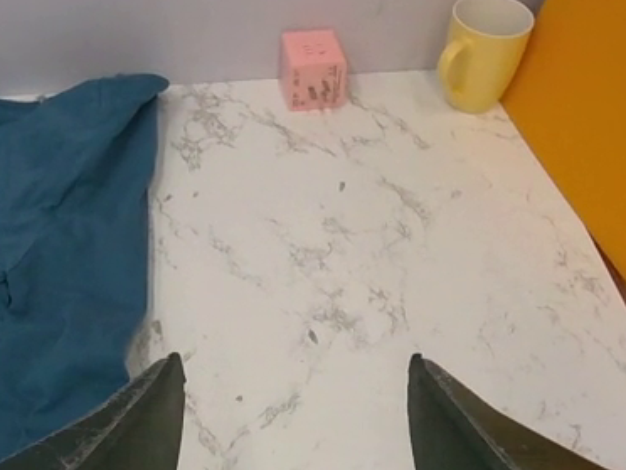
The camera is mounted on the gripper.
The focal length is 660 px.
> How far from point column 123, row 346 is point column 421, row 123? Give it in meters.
0.399
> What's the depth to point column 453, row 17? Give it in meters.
0.671
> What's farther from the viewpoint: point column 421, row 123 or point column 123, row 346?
point column 421, row 123
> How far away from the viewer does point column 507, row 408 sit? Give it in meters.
0.505
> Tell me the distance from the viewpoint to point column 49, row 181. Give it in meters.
0.608
